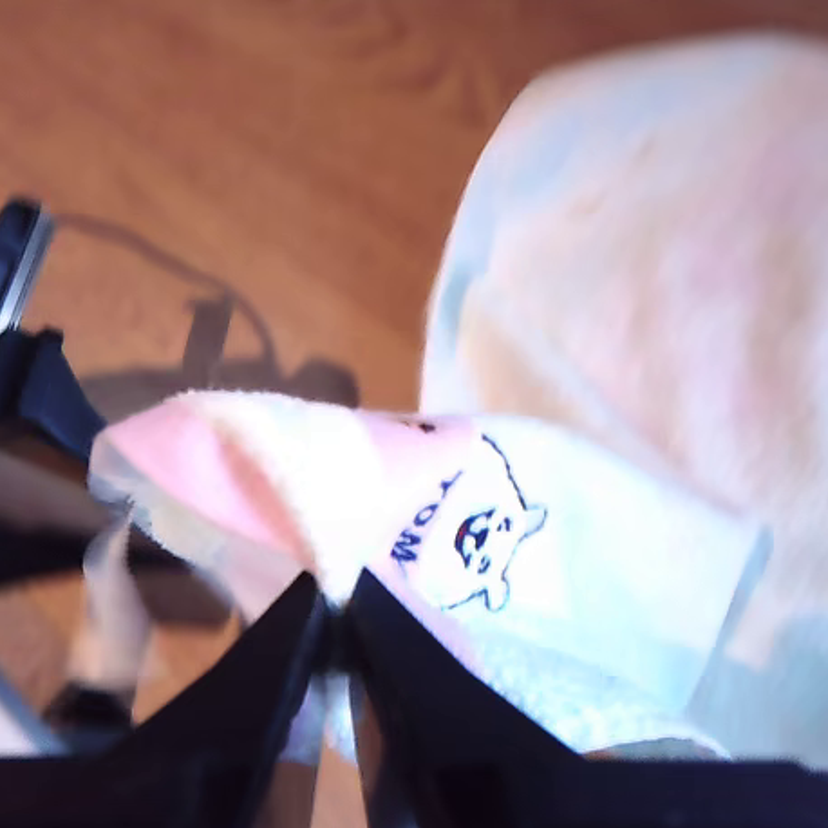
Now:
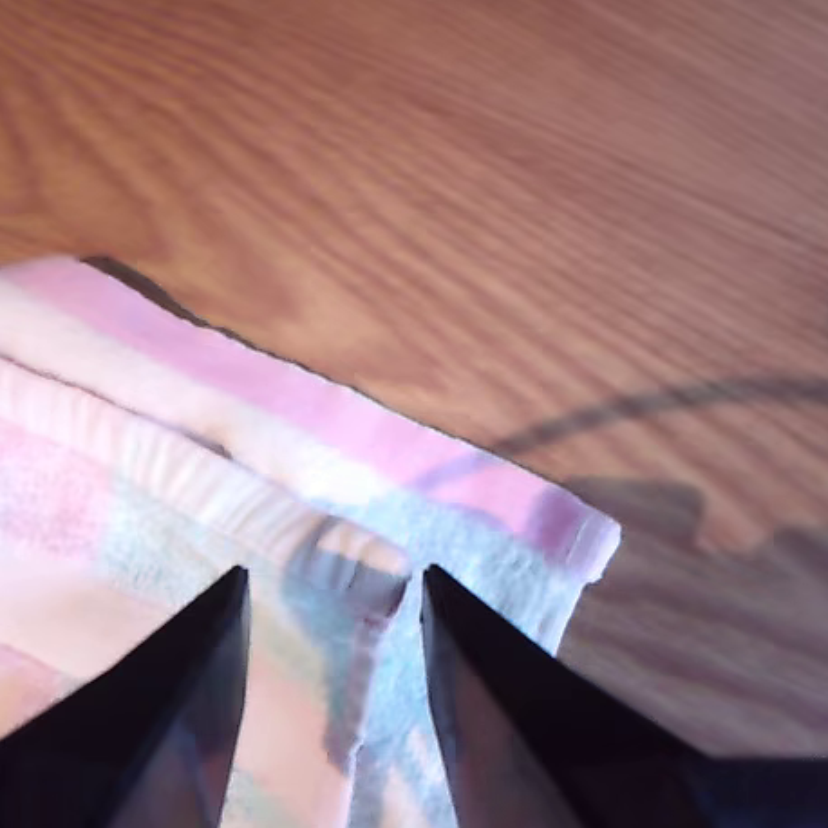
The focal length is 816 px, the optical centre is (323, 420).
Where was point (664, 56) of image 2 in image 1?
out of view
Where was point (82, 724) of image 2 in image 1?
on the gripper
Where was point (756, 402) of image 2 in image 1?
out of view
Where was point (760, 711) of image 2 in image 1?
out of view
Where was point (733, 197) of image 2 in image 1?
out of view
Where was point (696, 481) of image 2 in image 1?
out of view
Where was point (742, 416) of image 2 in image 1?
out of view
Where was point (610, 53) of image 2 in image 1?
out of view
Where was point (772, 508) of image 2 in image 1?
out of view
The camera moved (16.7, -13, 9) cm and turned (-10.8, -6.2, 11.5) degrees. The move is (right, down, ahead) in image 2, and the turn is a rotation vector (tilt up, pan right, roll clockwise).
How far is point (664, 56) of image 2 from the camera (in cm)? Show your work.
In image 1: out of view, so can't triangulate
Depth ≈ 15.0 cm
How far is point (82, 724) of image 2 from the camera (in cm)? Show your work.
In image 1: it moves with the camera, so can't triangulate
Depth ≈ 8.3 cm
